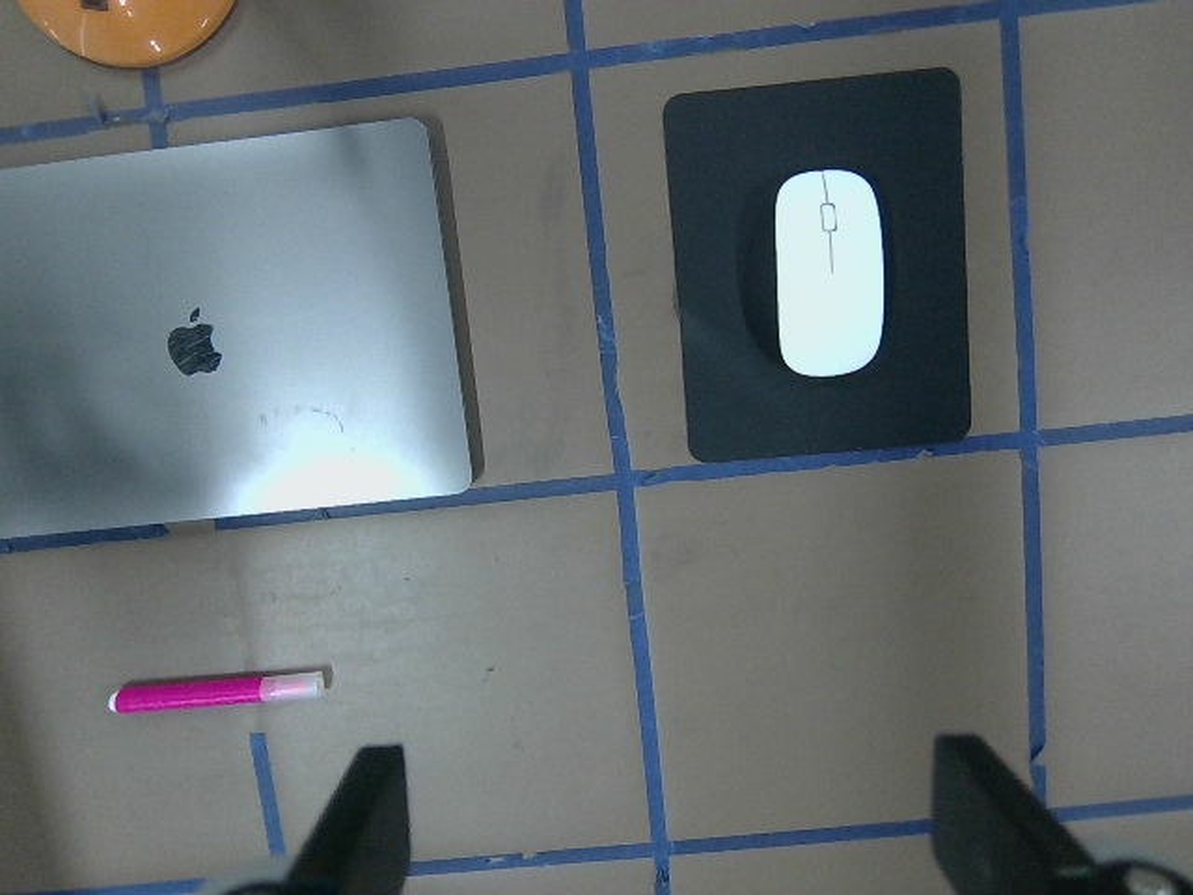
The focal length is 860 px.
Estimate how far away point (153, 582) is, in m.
0.53
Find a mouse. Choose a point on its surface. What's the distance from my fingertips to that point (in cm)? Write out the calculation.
Where the fingertips would meet: at (666, 765), depth ~ 16.0 cm
Mouse: at (830, 280), depth ~ 47.3 cm
Forward = object depth - fingertip depth = 47.3 - 16.0 = 31.3 cm
Right of the fingertips ~ 11.1 cm
Down from the fingertips ~ -14.9 cm
Straight-line distance = sqrt(forward**2 + right**2 + down**2) = sqrt(31.3**2 + 11.1**2 + (-14.9)**2) = 36.4 cm
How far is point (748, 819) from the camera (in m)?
0.55
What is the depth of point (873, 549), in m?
0.52
